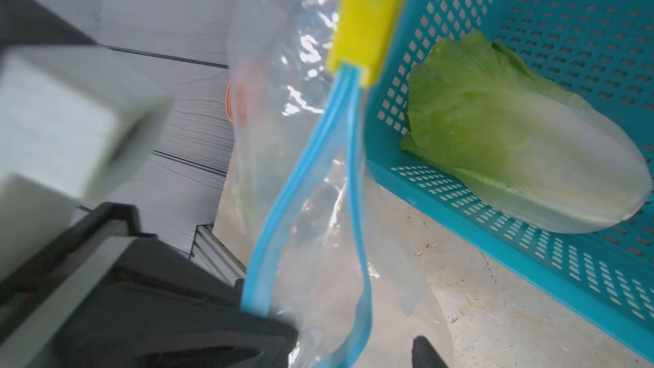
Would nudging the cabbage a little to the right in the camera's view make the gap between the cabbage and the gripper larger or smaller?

larger

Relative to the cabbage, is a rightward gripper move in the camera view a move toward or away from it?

toward

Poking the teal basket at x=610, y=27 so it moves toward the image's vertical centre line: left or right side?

right

